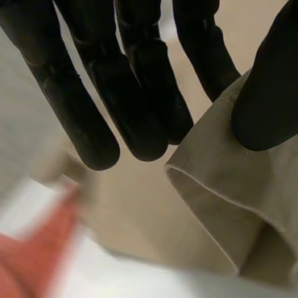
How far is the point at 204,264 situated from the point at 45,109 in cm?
56.8

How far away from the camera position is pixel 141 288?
0.23 metres

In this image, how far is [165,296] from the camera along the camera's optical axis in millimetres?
208

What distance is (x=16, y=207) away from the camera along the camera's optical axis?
642mm

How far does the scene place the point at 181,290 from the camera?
0.662ft

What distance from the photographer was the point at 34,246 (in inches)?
13.48

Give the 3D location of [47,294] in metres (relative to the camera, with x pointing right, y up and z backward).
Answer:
(-0.095, -0.138, -0.305)

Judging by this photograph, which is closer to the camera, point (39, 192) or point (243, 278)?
point (243, 278)

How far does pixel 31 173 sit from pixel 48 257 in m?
0.40

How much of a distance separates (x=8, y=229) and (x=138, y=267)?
414 mm

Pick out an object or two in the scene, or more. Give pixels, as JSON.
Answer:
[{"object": "cloth", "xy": [248, 210]}]

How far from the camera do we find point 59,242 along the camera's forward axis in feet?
1.11

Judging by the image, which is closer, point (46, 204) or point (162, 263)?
point (162, 263)

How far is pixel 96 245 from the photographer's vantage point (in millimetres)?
312

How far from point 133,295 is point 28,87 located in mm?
544

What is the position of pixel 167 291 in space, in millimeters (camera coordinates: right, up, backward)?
(12, -97, -210)

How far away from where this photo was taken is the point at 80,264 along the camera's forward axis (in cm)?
31.0
